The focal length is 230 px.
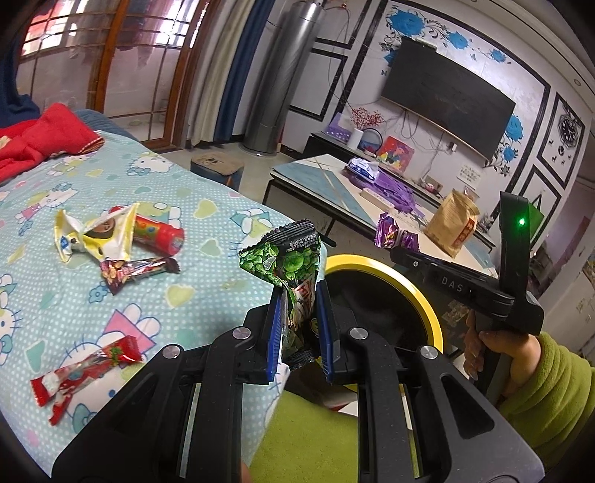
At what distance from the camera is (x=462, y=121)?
149.2 cm

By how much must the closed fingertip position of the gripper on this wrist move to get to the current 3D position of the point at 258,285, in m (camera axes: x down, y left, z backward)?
(0.013, 0.038, -0.091)

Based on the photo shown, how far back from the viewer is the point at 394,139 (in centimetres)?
193.0

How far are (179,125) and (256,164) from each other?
846 millimetres

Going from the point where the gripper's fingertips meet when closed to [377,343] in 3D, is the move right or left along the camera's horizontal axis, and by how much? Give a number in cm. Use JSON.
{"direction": "right", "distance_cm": 2.8}

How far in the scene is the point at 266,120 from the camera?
6.897ft

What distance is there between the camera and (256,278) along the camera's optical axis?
229 mm

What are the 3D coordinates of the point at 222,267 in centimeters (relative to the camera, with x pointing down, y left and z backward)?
(3.2, 7.8, -23.2)

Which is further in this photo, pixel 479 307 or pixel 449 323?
pixel 449 323

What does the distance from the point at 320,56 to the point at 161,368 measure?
2682 millimetres

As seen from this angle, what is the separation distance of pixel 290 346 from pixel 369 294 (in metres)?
0.382

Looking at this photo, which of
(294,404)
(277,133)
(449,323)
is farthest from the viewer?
(277,133)

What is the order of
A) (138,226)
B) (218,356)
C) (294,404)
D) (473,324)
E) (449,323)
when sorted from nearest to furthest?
(218,356)
(473,324)
(138,226)
(294,404)
(449,323)

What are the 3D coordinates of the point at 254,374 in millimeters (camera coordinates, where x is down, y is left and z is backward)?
(43, 14, -62)

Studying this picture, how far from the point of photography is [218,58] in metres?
1.393

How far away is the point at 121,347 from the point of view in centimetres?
11.2

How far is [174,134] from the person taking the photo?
179.0cm

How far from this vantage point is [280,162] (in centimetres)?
231.0

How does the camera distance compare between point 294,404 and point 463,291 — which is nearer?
point 463,291

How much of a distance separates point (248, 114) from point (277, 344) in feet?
8.596

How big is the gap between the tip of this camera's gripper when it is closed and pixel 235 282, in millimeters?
107

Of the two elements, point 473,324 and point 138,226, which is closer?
point 473,324

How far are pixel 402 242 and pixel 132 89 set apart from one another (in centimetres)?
205.5

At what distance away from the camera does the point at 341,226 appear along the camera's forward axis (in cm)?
84.3

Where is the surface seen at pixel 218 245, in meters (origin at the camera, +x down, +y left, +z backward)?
(0.010, 0.091, -0.257)

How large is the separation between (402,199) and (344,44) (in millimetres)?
1938

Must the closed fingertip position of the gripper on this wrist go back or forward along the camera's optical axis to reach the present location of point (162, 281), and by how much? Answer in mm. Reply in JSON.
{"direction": "forward", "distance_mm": 57}
